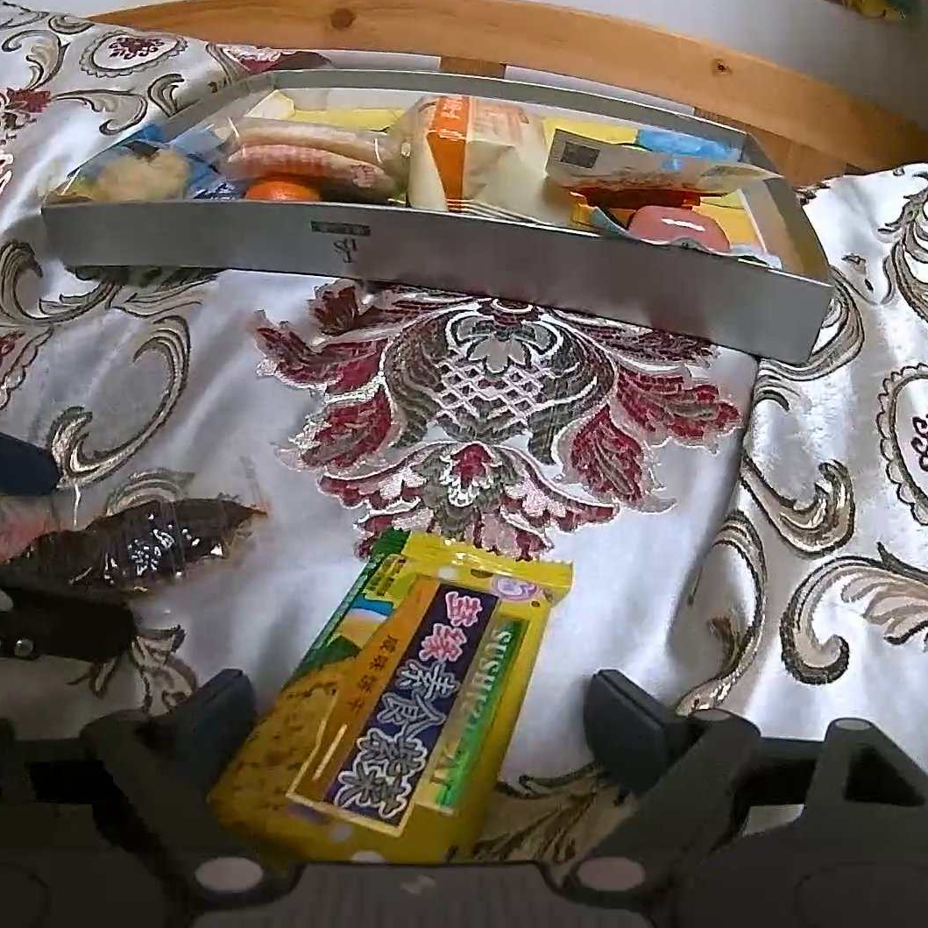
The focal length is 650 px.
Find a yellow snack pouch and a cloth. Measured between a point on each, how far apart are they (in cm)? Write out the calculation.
Yellow snack pouch: at (378, 753), depth: about 11.7 cm
Cloth: at (879, 527), depth: about 16.0 cm
Difference in the image plane: about 15.2 cm
Depth difference = 16.0 - 11.7 = 4.3 cm
Distance = sqrt(difference in the image plane^2 + depth difference^2) = sqrt(15.2^2 + 4.3^2) = 15.8 cm
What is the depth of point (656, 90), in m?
0.351
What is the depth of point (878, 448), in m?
0.175
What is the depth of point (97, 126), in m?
0.290
